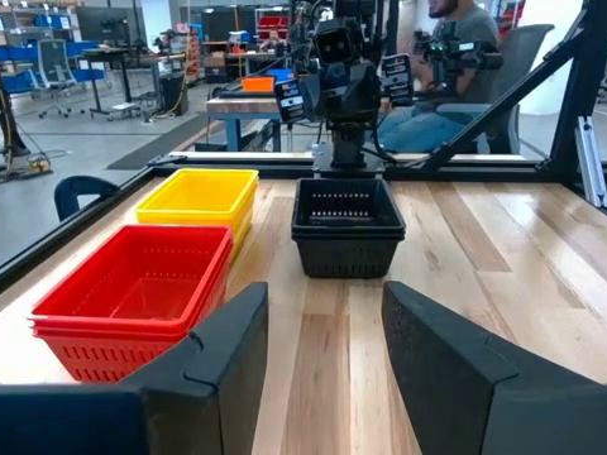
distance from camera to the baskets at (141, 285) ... 0.4 m
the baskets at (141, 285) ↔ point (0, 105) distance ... 3.9 m
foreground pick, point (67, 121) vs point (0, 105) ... point (0, 105)
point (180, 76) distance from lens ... 4.2 m
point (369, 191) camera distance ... 0.6 m
